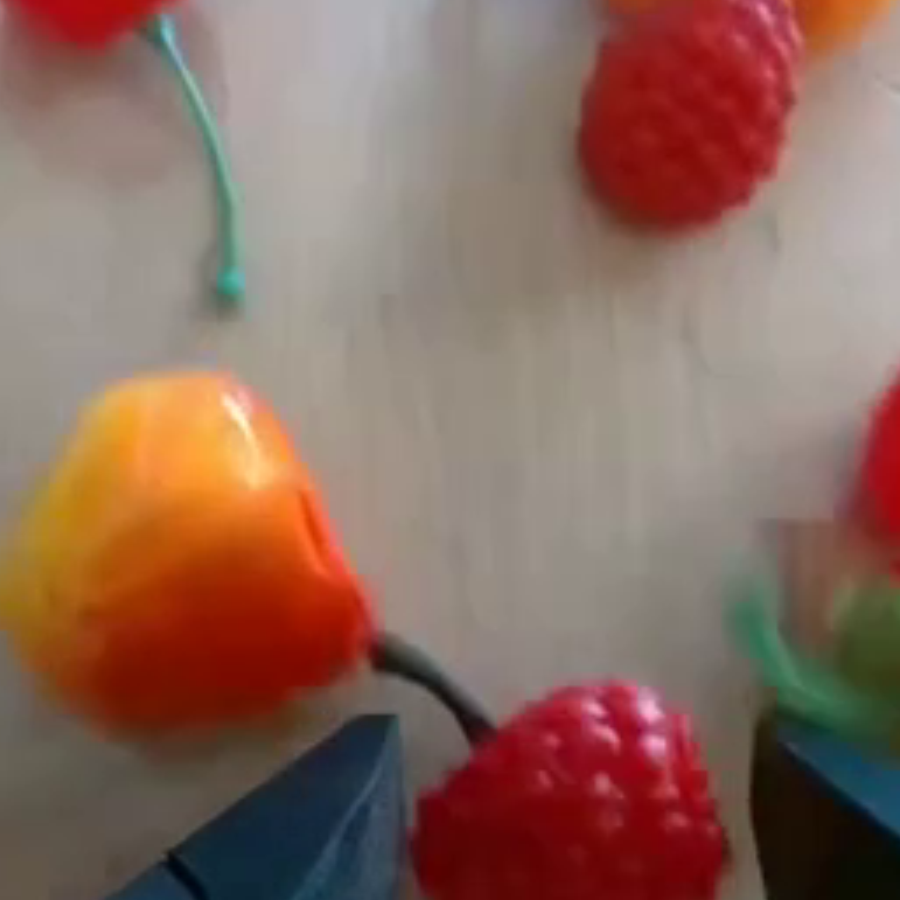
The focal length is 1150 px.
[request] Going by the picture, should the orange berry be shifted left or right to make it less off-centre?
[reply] Right
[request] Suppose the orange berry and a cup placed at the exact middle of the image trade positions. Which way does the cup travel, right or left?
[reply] Left
